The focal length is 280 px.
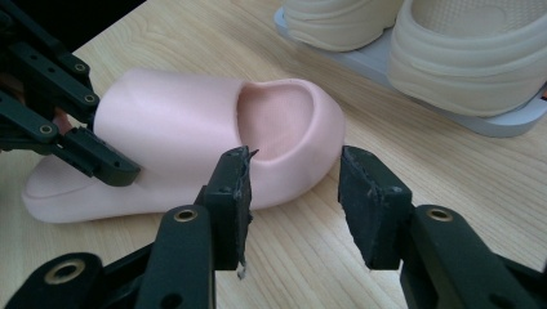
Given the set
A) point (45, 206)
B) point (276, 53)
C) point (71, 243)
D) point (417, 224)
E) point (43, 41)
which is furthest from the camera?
point (276, 53)

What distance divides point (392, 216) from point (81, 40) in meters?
0.562

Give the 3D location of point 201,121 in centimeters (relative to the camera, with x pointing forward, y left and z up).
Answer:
(15.2, 3.8, 1.8)

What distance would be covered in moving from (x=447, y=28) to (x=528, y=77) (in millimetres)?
51

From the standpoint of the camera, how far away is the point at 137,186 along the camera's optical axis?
0.570 ft

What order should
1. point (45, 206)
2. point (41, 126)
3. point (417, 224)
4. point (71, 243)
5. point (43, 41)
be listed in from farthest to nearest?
point (71, 243)
point (45, 206)
point (43, 41)
point (41, 126)
point (417, 224)

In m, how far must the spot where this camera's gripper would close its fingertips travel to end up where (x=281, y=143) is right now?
0.067

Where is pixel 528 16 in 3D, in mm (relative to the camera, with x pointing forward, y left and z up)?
(154, -141, 76)

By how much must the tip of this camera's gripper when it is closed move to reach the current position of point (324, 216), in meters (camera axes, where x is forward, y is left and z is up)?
(0.065, -0.024, -0.033)

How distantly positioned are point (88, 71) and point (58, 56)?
0.016 meters

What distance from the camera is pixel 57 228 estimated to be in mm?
242

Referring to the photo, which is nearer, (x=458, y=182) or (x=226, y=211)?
(x=226, y=211)

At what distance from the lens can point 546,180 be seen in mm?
151

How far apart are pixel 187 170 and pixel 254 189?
3.9 centimetres

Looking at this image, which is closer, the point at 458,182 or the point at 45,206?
the point at 458,182

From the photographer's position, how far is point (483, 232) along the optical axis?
0.147m

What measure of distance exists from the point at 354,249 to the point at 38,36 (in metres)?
0.220

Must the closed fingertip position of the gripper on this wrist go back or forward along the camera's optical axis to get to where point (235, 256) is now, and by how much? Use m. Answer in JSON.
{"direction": "back", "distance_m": 0.036}

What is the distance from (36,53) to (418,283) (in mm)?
208

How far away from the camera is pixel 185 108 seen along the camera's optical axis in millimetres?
156

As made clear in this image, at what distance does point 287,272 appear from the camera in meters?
0.166

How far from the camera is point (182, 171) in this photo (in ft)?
0.525

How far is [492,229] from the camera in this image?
0.481ft

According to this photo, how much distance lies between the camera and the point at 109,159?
5.92 inches

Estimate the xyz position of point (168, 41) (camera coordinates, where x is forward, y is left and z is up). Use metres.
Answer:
(0.356, 0.133, 0.143)

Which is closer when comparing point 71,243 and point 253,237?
point 253,237

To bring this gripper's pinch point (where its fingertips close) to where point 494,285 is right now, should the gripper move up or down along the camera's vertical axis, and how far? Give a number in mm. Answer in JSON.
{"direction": "down", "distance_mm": 17}
